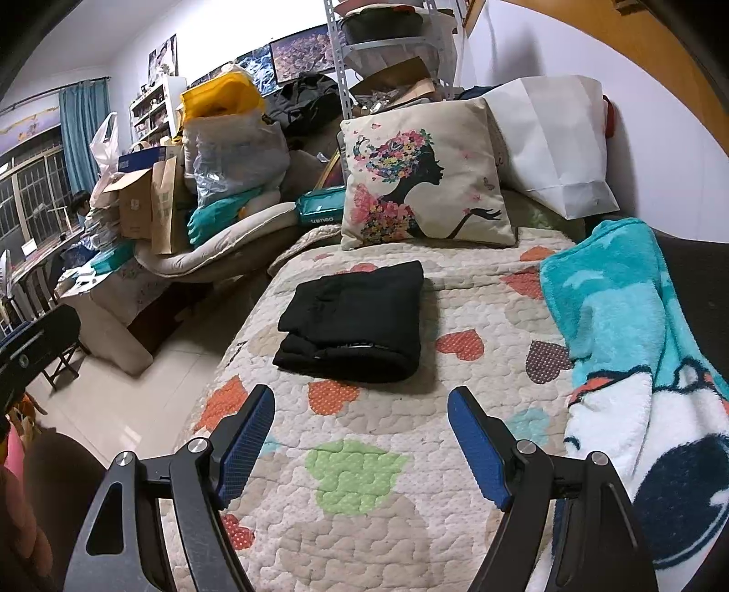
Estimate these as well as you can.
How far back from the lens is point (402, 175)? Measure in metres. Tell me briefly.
Measured from the camera, point (402, 175) is 0.521 metres away.
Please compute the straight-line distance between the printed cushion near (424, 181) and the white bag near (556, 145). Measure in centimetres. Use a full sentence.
A string stretched from the printed cushion near (424, 181) to the white bag near (556, 145) would measure 31.0 centimetres.
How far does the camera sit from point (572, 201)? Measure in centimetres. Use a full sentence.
From the viewpoint of this photo, point (572, 201) is 42.1 centimetres away.
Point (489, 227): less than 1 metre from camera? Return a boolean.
true
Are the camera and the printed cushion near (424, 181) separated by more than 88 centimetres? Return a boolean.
false
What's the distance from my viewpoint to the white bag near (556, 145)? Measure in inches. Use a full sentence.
In camera coordinates, the white bag near (556, 145) has a depth of 15.4 inches.
